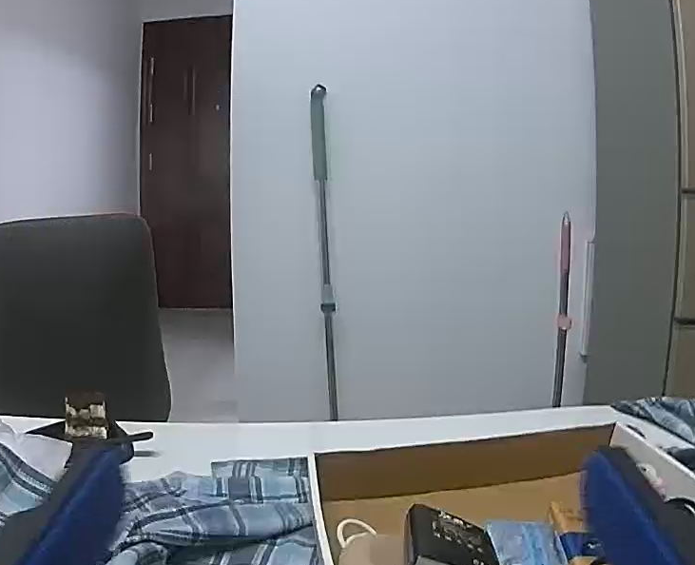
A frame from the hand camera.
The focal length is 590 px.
1. How far away from the viewer does the spot at column 599, row 439 sit, in cm? Tell me briefly.
41.1 centimetres from the camera.
2. The spot at column 423, row 398 and the spot at column 541, row 541: which of them is farther from the lens? Answer in a sentence.
The spot at column 423, row 398 is the more distant one.
3. How far back from the lens is the spot at column 74, row 296, in cm? Tell me briefly.
Approximately 101.5 centimetres.
4. Distance of the spot at column 351, row 284 from the lens, in cm? Answer in a sentence.
I'd say 150.3 centimetres.
5. Can you measure the spot at column 541, row 541 to the spot at column 515, row 437, in cm? Tell me briefly.
Approximately 11.5 centimetres.
6. quick check: the spot at column 515, row 437 or the spot at column 11, row 263 closer to cam? Answer in a sentence.
The spot at column 515, row 437 is closest.
